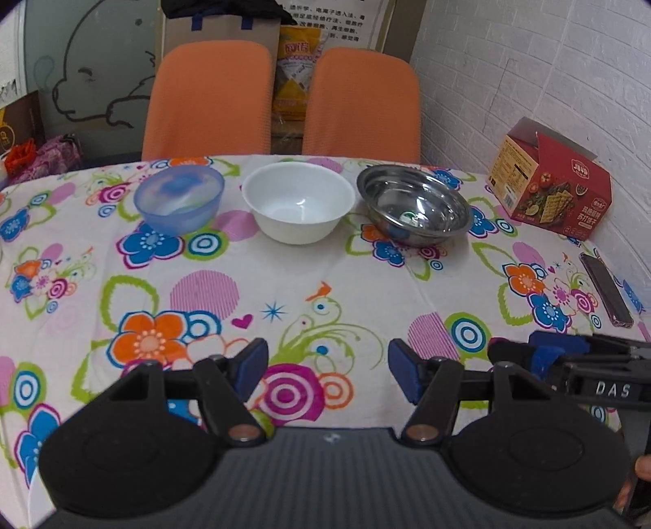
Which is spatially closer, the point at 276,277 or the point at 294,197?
the point at 276,277

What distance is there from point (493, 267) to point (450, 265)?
0.066 m

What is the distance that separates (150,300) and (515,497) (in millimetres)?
274

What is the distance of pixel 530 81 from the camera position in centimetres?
54.0

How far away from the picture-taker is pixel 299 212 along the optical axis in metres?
0.342

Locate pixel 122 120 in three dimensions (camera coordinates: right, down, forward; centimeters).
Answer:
(-99.1, -69.4, 101.4)

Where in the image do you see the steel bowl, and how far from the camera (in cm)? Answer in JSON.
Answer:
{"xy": [415, 206], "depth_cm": 36.4}

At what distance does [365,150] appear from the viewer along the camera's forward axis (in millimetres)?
861

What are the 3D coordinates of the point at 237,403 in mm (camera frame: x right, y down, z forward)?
(-26, 35, 71)

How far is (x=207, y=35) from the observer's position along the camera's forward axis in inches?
28.26

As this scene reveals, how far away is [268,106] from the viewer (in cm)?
69.7

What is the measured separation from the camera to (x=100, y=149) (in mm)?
1060

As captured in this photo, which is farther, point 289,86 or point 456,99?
point 289,86

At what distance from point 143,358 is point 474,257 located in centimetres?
36.5

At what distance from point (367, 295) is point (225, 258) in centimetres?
13.9

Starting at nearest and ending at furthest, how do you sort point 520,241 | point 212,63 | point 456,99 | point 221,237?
1. point 221,237
2. point 520,241
3. point 212,63
4. point 456,99

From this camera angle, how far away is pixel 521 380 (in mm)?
79

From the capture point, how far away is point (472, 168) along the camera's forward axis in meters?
0.832

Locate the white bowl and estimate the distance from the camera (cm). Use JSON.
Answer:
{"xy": [299, 202], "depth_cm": 34.2}
